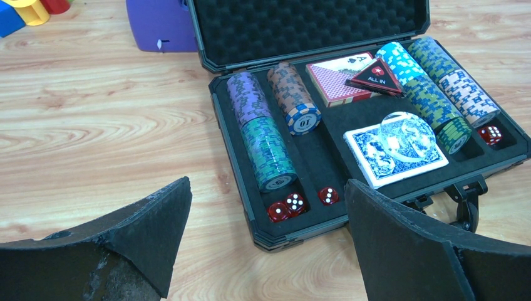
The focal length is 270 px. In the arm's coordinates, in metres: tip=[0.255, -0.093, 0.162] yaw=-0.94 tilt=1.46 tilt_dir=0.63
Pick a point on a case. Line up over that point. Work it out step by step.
Case: at (255, 34)
Where the gripper would land: (263, 237)
Error right in the image ~ -0.016 m
Error up in the image ~ 0.249 m
Image right, in the arm's axes = (cos(yaw), sin(yaw)) = (cos(-0.94), sin(-0.94)) = (0.590, -0.808)
Image up, in the arm's axes = (-sin(yaw), cos(yaw)) = (0.808, 0.590)
Move = error right * image right + error up * image up = -0.016 * (0.590, -0.808) + 0.249 * (0.808, 0.590) = (0.192, 0.160) m
New position = tip + move = (0.255, -0.093) + (0.192, 0.160) = (0.447, 0.067) m
Length of the move = sqrt(0.192**2 + 0.160**2) = 0.250 m
Lined up to begin with (within 0.02 m)? 0.250 >= 0.02, so no
